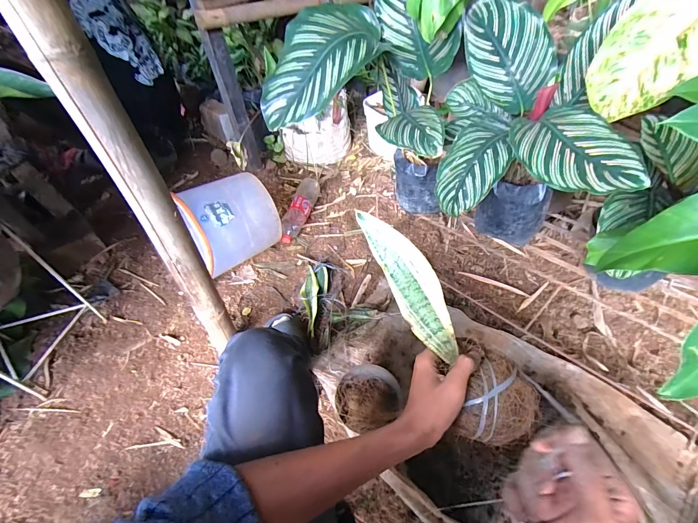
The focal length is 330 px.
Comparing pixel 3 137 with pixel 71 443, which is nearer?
pixel 71 443

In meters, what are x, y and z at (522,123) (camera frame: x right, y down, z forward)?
(0.297, -0.237, 0.562)

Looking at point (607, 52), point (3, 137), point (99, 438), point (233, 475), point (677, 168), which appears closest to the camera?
point (233, 475)

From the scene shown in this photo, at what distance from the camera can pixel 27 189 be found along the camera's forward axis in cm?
120.7

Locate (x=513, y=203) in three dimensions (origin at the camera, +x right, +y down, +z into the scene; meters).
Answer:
(0.353, -0.124, 0.701)

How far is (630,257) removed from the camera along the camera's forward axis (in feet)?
1.49

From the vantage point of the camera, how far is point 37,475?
774 mm

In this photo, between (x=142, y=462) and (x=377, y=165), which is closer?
(x=142, y=462)

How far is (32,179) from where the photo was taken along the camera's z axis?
1200mm

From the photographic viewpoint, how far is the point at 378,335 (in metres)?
0.92

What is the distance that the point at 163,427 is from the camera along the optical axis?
825mm

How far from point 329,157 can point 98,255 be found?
3.266 ft

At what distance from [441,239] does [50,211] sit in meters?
1.43

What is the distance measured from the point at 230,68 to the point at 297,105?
790 mm

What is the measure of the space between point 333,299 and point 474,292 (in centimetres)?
44.7

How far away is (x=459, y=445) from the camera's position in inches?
27.61

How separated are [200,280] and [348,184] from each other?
0.90 meters

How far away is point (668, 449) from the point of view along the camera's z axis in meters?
0.72

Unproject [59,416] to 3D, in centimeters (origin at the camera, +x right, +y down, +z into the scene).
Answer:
(-76.5, 41.0, 86.5)

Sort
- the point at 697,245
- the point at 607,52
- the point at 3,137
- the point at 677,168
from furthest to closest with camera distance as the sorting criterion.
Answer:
the point at 3,137 > the point at 677,168 > the point at 607,52 > the point at 697,245

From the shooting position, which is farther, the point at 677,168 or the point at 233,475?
the point at 677,168

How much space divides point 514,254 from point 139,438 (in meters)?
1.24

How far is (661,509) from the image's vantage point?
25.97 inches
